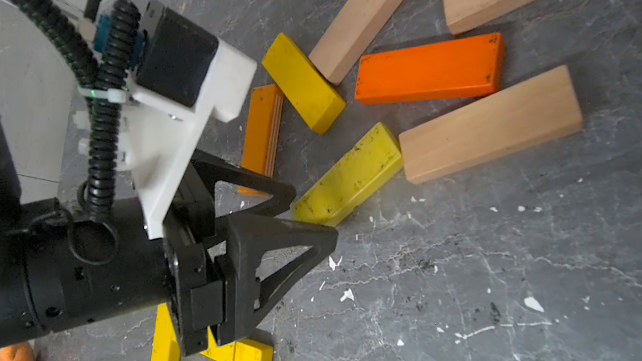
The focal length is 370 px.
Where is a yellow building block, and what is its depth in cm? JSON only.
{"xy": [366, 168], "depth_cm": 24.7}
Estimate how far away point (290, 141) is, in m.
0.31
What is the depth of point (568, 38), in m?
0.20
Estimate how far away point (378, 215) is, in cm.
25.4
